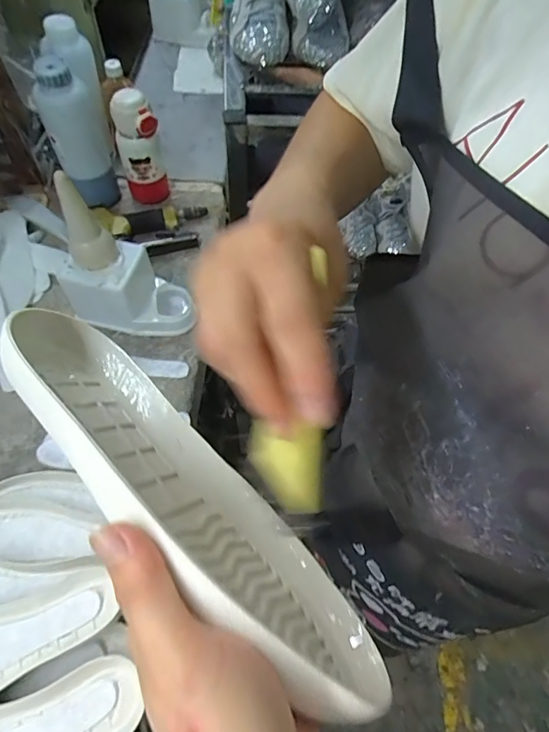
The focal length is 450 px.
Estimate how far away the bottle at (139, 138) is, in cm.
83.8
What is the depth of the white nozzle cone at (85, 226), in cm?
63.7
